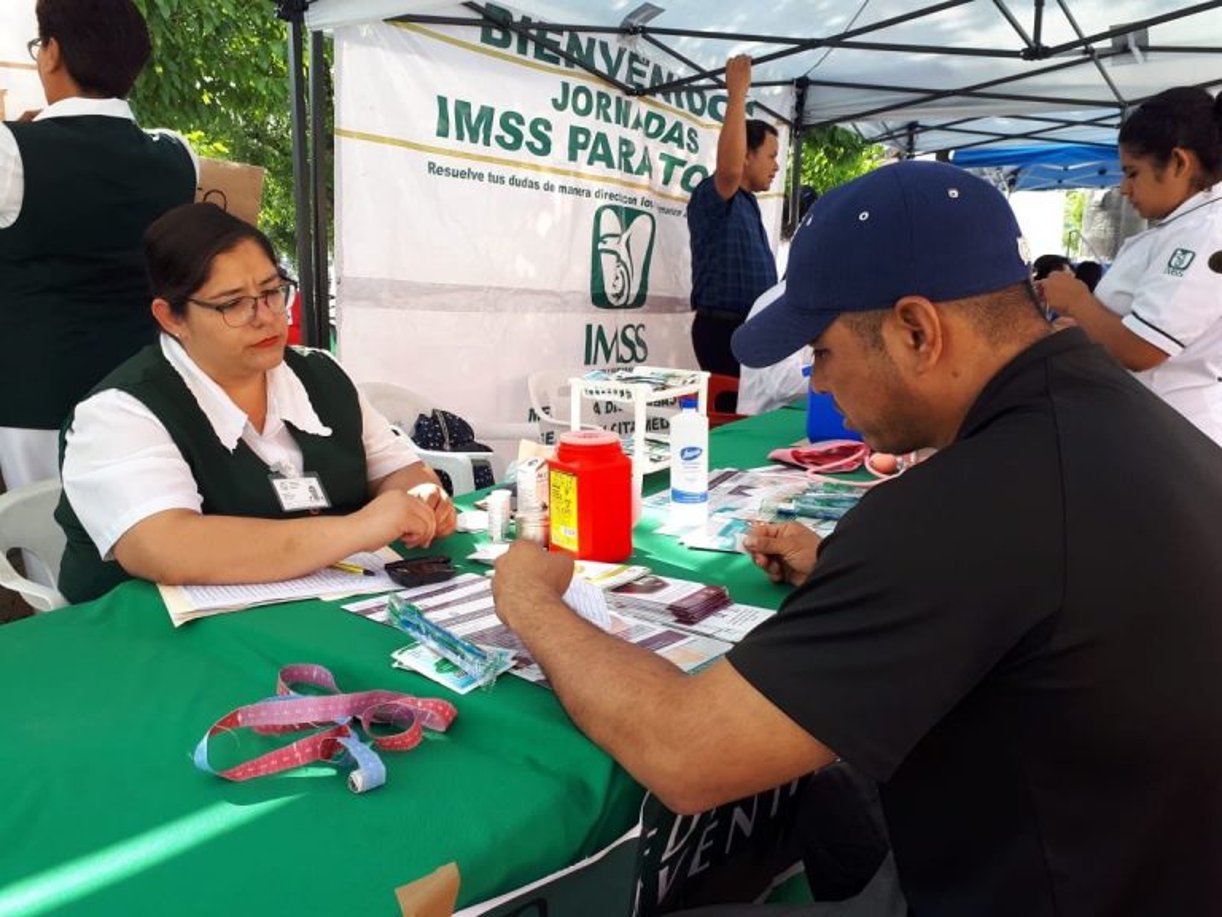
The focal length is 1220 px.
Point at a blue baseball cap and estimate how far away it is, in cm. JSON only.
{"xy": [887, 253], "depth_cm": 104.1}
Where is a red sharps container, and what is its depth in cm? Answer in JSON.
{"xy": [591, 497], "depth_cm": 147.8}
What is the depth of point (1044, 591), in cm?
89.6
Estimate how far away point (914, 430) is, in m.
1.075
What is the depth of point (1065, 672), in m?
0.907
